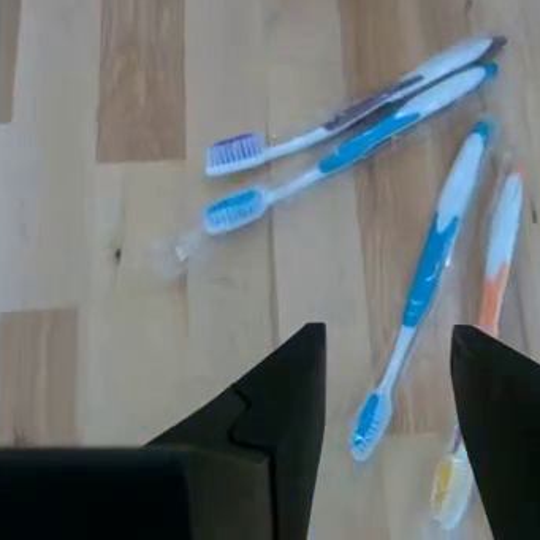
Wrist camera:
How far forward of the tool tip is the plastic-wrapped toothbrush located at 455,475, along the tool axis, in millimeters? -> 90 millimeters
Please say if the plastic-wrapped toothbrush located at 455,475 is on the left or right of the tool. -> right
